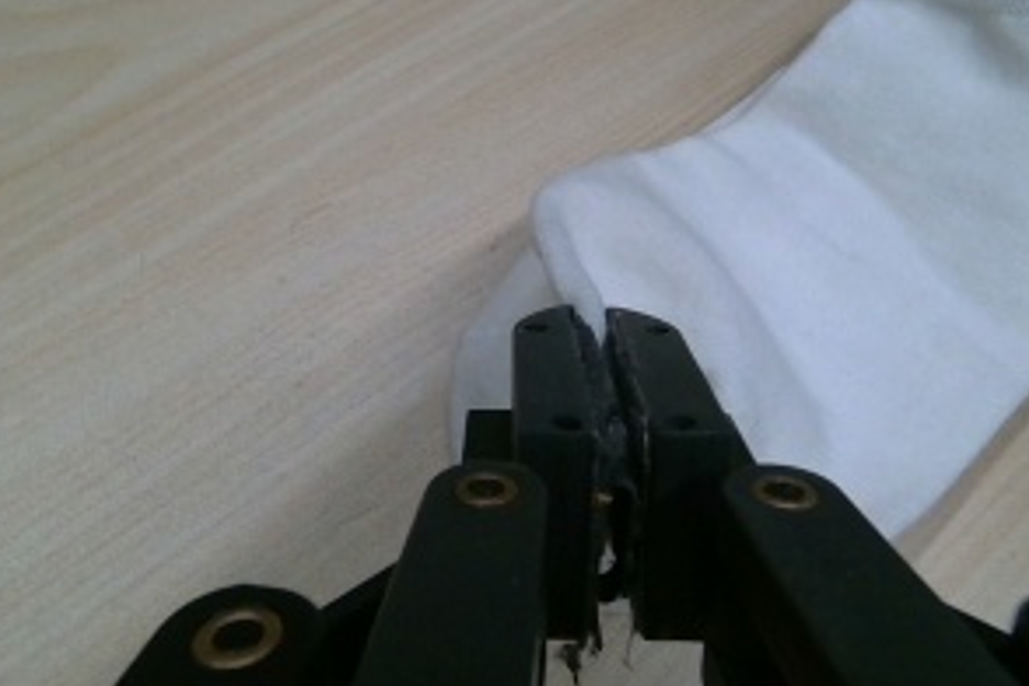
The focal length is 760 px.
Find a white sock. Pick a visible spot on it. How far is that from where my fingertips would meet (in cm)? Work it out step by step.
Where the fingertips would meet: pixel (590, 386), depth ≈ 11.4 cm
White sock: pixel (876, 239), depth ≈ 16.5 cm
Ahead = object depth − fingertip depth = 16.5 − 11.4 = 5.1 cm
Right of the fingertips ≈ 6.7 cm
Down from the fingertips ≈ -2.9 cm
Straight-line distance = √(ahead² + right² + down²) = √(5.1² + 6.7² + (-2.9)²) = 8.9 cm
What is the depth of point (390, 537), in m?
0.124
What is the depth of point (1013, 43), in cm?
17.2
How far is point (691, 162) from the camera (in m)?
0.161
